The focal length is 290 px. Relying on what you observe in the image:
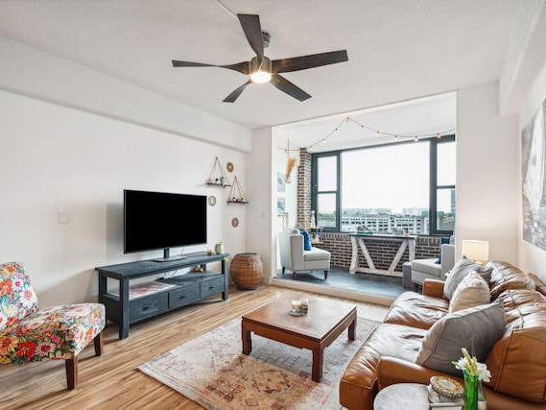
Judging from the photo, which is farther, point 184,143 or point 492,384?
point 184,143

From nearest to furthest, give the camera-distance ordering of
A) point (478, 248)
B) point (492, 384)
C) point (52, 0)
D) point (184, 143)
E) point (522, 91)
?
point (492, 384)
point (52, 0)
point (522, 91)
point (478, 248)
point (184, 143)

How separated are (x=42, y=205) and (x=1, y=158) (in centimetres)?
51

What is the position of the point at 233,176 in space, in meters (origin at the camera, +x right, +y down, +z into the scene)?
(-0.68, -0.50, 5.02)

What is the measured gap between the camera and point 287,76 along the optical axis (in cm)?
306

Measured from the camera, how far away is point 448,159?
525 cm

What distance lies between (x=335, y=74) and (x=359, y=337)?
2.71 metres

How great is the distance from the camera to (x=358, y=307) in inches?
150

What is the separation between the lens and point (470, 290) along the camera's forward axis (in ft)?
6.51

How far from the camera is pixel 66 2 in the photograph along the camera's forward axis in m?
1.98

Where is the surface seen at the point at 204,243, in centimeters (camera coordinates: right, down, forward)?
(-96, 54, 408)

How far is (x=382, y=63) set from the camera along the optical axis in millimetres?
2819

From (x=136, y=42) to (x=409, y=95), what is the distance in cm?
306

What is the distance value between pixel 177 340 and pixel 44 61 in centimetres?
288

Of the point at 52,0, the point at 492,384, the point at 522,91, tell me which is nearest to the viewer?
the point at 492,384

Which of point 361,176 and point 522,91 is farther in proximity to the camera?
point 361,176

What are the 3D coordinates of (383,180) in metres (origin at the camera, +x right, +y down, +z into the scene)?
(2.26, -0.51, 5.94)

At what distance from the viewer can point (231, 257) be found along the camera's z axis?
16.3 feet

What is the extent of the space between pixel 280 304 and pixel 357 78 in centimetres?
250

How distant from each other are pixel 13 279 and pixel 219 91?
2.70 meters

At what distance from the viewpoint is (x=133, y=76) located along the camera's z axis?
10.2 ft

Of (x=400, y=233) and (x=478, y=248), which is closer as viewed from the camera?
(x=478, y=248)

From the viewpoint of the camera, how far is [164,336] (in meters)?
2.90
